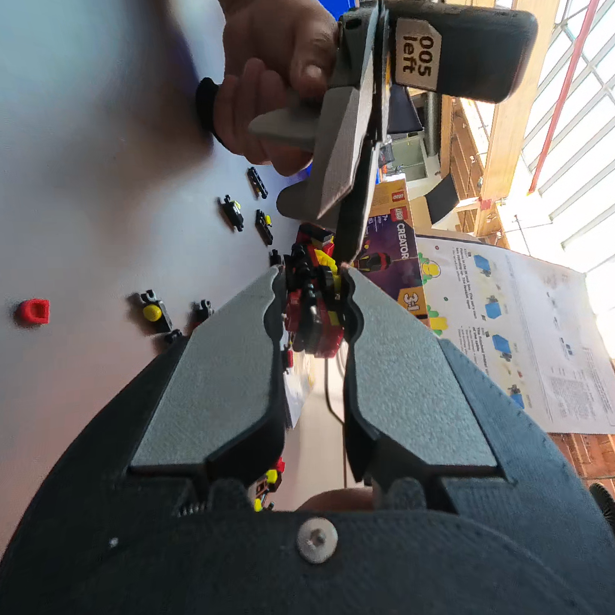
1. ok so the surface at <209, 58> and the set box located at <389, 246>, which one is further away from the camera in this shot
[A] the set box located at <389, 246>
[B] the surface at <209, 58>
A
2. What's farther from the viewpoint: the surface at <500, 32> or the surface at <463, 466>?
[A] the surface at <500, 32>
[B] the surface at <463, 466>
A
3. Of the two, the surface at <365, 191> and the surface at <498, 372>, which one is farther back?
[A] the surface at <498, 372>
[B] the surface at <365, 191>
A
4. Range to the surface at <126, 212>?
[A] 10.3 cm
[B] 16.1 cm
B
